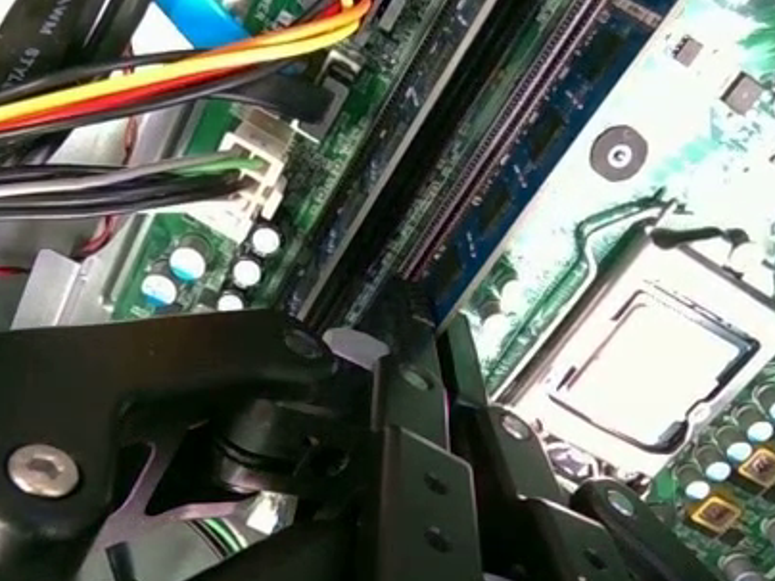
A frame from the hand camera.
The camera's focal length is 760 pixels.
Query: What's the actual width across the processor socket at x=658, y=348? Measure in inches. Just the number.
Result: 2.1
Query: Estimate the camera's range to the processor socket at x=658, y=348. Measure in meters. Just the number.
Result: 0.178
